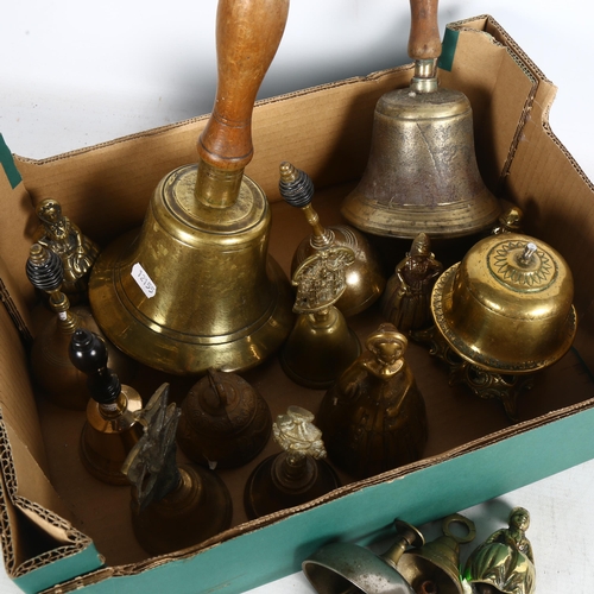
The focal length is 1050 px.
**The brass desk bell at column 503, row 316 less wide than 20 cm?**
Yes.

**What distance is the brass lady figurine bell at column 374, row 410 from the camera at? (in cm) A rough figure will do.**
72 cm.

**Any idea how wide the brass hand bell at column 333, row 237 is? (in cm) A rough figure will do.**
6 cm.

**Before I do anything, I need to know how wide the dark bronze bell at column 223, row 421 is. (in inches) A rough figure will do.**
3 in.

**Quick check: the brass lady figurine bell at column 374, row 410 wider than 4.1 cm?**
Yes.

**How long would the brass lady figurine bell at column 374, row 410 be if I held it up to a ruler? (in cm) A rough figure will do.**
11 cm.

